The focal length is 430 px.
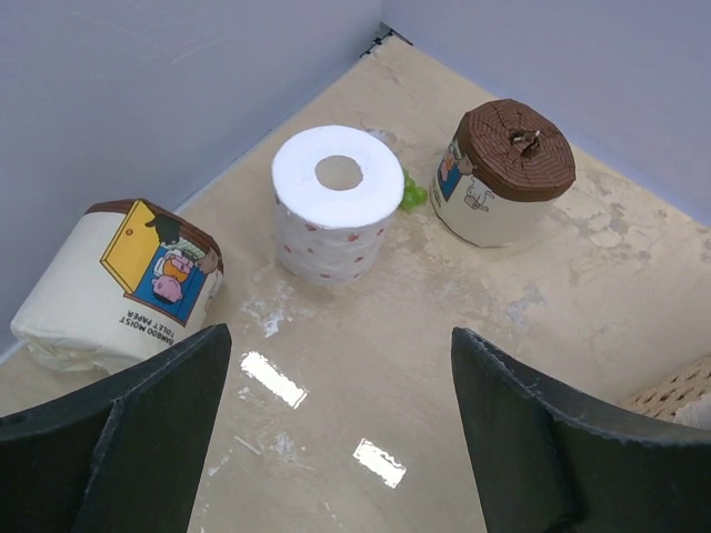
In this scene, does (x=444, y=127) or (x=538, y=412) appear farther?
(x=444, y=127)

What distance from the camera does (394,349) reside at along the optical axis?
1.373 ft

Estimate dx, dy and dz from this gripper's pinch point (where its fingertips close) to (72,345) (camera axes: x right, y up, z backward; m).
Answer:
(-0.184, -0.026, -0.135)

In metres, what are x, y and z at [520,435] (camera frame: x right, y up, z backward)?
(0.032, -0.034, -0.088)

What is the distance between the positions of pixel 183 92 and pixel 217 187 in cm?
10.1

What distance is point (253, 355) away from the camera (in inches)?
15.54

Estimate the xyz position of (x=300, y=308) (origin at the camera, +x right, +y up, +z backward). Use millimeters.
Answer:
(-60, -37, -422)

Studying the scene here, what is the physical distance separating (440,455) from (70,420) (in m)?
0.359

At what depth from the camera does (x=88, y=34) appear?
301mm

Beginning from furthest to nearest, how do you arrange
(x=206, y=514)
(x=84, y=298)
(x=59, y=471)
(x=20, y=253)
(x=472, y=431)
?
(x=20, y=253) → (x=206, y=514) → (x=84, y=298) → (x=472, y=431) → (x=59, y=471)

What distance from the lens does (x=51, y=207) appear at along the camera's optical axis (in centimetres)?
35.8

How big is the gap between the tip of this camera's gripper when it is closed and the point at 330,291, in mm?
287

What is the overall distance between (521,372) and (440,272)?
1.195 ft

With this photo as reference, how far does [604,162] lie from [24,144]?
24.99 inches

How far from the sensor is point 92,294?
289mm

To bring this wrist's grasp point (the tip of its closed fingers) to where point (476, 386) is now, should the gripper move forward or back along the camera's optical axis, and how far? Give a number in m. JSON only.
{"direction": "back", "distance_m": 0.029}

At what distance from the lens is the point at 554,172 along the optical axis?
405mm

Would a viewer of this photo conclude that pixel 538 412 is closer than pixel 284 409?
Yes

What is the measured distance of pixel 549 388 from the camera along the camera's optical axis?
0.094 meters

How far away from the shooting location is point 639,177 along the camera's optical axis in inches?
22.54

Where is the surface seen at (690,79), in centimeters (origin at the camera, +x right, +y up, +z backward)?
(36.2, 21.1, -47.3)

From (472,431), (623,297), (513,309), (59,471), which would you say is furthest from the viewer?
(623,297)

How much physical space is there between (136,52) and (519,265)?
419 millimetres

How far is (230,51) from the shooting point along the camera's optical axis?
425 mm

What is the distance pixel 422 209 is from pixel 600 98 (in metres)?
0.277

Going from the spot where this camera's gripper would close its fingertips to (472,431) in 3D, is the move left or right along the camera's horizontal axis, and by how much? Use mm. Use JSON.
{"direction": "right", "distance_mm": 39}

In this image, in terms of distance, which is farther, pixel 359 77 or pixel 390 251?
pixel 359 77
